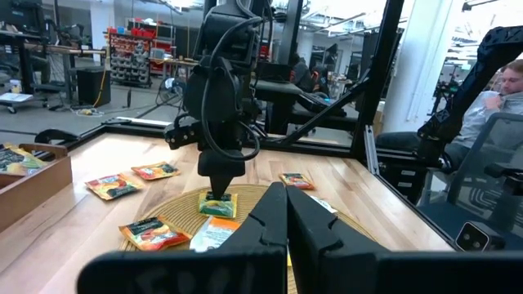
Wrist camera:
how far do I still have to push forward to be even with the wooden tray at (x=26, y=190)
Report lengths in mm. 228
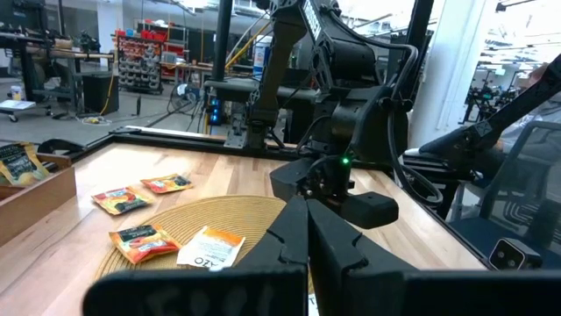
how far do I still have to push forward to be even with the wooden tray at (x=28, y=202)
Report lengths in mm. 228
